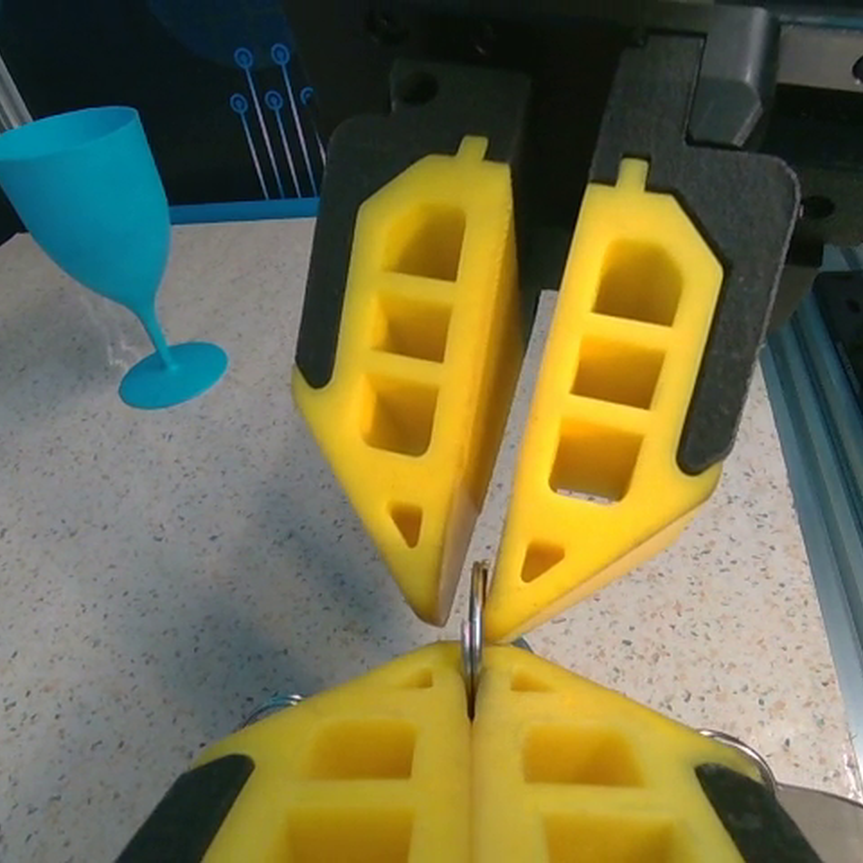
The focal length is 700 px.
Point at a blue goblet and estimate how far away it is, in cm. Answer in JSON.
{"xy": [78, 175], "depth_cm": 35.7}
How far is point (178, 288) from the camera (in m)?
0.584
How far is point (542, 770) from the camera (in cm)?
7.3
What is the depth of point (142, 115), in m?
0.693
